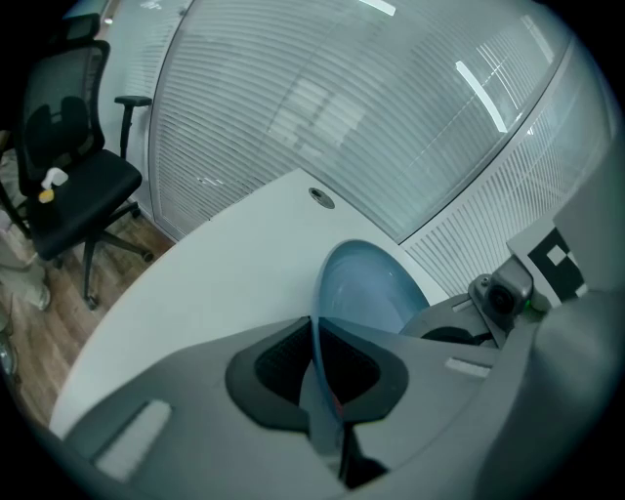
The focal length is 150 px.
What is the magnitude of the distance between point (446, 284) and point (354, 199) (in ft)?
1.879

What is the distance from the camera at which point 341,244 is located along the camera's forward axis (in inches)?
6.73

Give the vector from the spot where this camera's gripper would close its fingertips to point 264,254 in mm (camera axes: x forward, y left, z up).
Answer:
(27, 54, 47)

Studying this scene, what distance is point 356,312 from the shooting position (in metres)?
0.166

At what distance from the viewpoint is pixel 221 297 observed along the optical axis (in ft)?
0.302

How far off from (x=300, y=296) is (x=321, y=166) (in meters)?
0.359

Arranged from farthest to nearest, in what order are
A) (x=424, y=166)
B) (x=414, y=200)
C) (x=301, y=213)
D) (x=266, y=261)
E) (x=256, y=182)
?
(x=256, y=182)
(x=414, y=200)
(x=424, y=166)
(x=301, y=213)
(x=266, y=261)

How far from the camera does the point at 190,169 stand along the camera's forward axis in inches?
17.49

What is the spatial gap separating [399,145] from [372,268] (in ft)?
1.061

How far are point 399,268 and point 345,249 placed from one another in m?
0.126

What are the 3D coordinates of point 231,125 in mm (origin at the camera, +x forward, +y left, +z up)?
(332, 241, 365)

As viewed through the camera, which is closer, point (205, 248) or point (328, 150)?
point (205, 248)

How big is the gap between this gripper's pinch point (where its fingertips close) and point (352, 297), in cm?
7.5

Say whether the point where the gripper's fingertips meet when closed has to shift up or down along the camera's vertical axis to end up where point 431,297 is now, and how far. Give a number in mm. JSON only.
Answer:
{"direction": "down", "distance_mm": 101}

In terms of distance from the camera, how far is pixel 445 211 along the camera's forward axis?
350 millimetres

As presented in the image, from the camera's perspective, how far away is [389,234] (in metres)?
0.448

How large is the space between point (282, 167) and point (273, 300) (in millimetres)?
392

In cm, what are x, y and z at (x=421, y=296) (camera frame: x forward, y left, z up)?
(21.2, -18.5, -8.4)

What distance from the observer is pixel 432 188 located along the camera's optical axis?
1.103ft

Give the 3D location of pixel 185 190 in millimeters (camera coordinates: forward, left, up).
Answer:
(486, 539, 240)

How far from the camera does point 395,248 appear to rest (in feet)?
1.323

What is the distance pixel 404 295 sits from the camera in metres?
0.222

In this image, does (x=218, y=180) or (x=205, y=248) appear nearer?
(x=205, y=248)

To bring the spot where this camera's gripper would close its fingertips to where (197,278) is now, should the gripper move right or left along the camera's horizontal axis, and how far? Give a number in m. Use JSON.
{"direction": "left", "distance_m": 0.090}

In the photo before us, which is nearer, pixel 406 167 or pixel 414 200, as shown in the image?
pixel 406 167

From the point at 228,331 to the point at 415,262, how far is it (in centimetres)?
58.1

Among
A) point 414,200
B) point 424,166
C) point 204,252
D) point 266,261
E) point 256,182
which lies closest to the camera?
point 204,252
